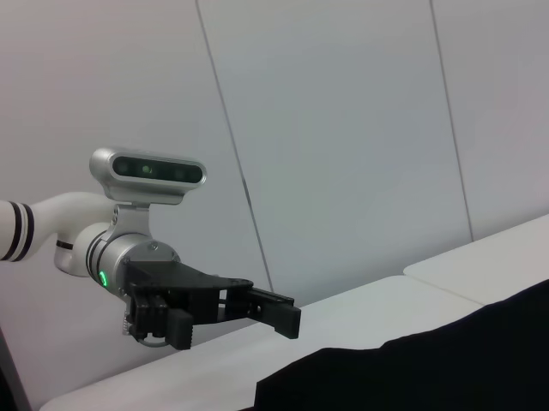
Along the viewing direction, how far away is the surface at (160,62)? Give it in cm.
Around 76.4 cm.
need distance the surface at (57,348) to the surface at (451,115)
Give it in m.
Close to 0.736 m.
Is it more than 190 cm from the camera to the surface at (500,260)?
Nope
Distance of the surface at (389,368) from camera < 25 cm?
Nope
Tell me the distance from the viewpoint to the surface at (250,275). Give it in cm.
Around 85.9 cm.
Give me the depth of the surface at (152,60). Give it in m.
Roughly 0.760 m.
